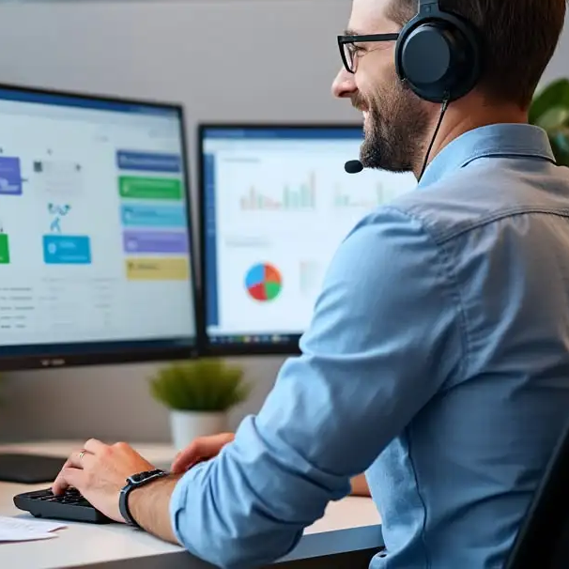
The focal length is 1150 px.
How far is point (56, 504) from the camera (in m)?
1.217
